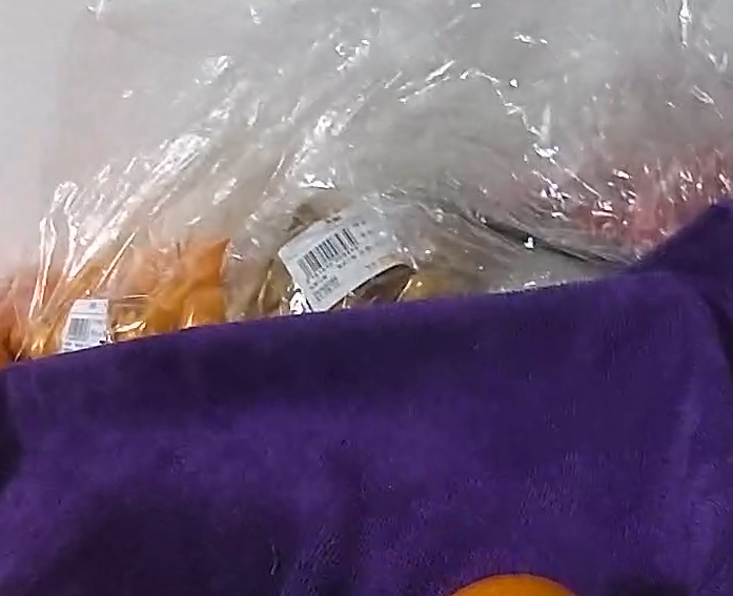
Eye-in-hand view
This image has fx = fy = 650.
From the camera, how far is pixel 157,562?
It's 195mm away.

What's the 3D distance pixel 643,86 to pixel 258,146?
They're about 186mm apart.

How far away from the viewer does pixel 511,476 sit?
Pixel 511,476 sits about 170mm away.

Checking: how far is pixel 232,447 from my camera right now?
228mm or so.

